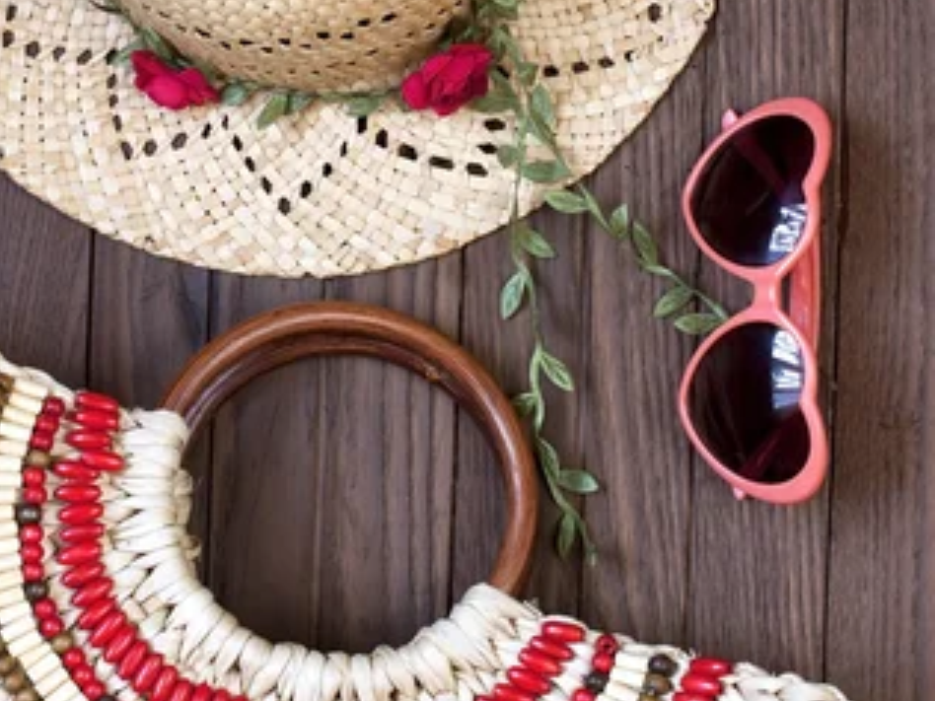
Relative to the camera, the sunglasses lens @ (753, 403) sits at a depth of 1191 millimetres.
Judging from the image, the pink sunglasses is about 150 millimetres long.
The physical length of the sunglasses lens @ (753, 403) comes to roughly 61 millimetres.
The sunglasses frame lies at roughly 1169 millimetres from the camera.
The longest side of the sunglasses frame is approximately 152 millimetres.
